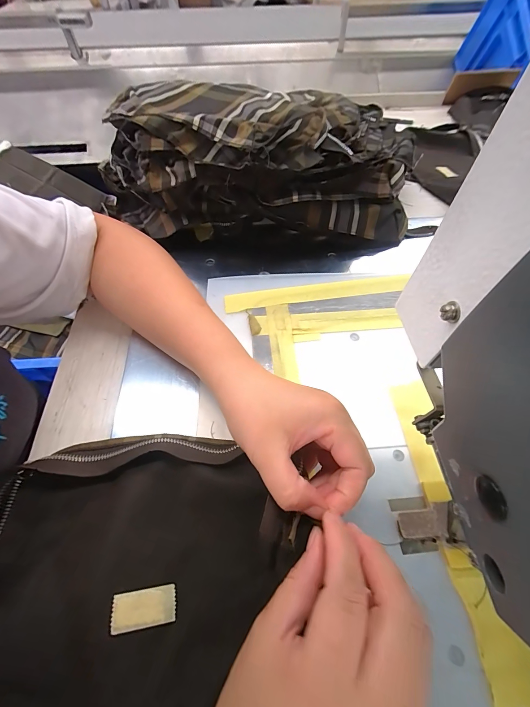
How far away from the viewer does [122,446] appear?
0.24 meters

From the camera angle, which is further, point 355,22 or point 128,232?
point 355,22

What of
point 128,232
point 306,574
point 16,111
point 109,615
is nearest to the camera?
point 306,574

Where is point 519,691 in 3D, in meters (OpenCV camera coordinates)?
(0.145, 0.192, 0.170)

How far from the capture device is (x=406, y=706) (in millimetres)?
111

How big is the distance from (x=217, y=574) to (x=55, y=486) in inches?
5.55

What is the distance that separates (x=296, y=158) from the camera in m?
0.29

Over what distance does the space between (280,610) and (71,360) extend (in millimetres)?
279

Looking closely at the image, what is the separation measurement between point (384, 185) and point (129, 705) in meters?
0.48

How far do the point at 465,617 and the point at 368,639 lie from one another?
12.1cm

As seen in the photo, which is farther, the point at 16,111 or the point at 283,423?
the point at 16,111

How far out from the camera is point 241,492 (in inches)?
7.99

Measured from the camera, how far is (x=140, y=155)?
12.73 inches

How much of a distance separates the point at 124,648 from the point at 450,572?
0.682 feet

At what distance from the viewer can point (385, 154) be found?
1.058ft

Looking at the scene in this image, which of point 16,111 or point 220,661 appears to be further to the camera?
point 16,111

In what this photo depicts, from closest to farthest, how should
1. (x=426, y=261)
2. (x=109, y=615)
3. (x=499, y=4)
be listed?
(x=426, y=261) < (x=109, y=615) < (x=499, y=4)

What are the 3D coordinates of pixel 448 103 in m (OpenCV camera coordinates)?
(0.377, -0.513, 0.613)

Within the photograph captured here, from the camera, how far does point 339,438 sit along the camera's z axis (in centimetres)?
17.9

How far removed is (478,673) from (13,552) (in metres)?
0.31

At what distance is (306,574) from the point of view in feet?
0.51

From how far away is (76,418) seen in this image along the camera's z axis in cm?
26.8

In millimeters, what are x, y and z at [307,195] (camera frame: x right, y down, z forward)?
(48, -180, 340)
